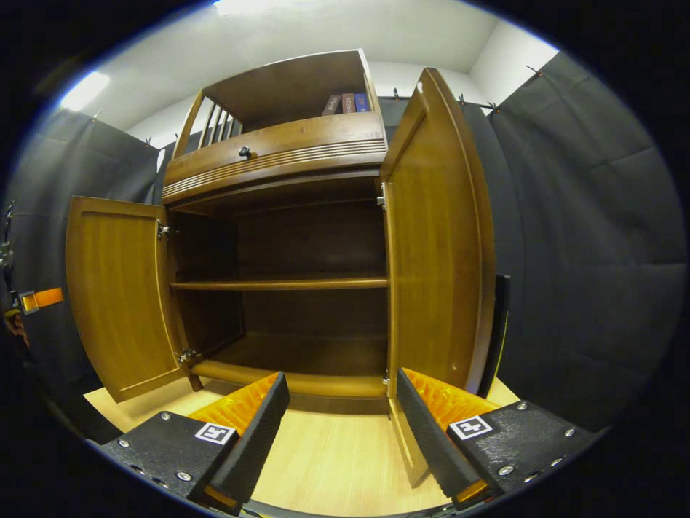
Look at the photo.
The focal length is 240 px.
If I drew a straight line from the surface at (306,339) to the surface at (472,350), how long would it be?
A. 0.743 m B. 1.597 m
A
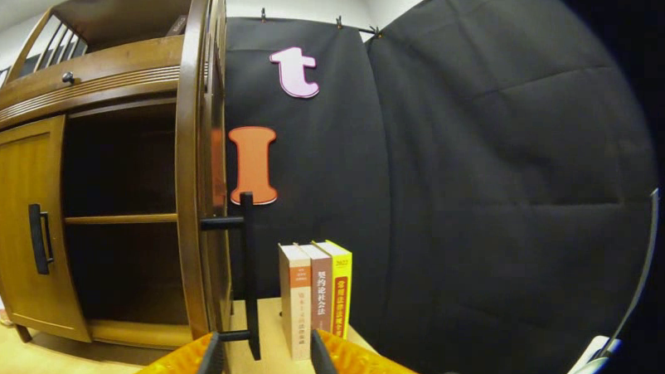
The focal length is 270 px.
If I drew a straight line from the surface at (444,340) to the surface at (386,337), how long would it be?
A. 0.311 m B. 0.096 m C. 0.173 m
A
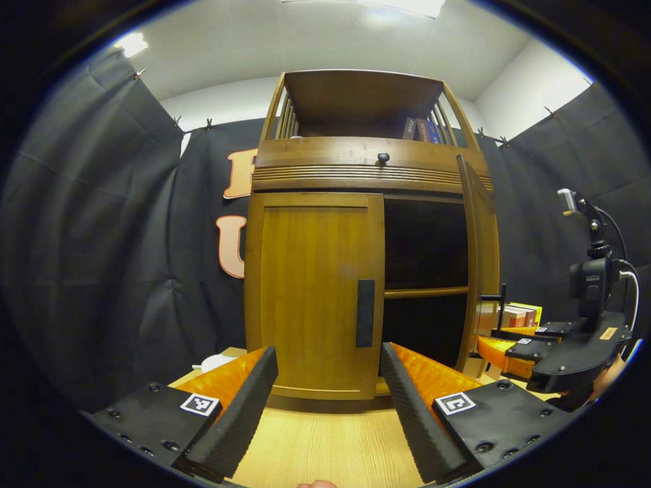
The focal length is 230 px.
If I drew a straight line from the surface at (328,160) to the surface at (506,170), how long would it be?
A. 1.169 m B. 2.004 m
A
